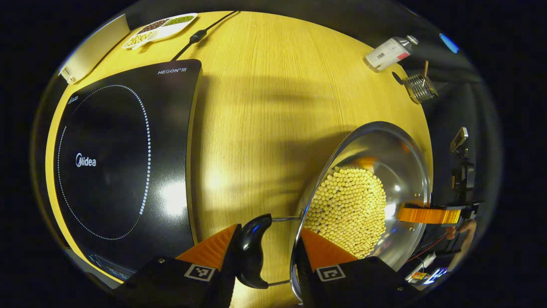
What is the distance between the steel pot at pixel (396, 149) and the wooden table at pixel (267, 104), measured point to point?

19.7 cm

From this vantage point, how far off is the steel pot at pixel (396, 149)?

18.1 cm

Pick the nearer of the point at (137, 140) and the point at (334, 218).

The point at (137, 140)

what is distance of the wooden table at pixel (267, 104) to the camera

19.3 cm

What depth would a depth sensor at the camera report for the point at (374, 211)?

19.8 cm

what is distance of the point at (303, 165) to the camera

19.5 cm

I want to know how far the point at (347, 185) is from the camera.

19.6 cm

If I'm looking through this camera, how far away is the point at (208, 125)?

17.1 cm

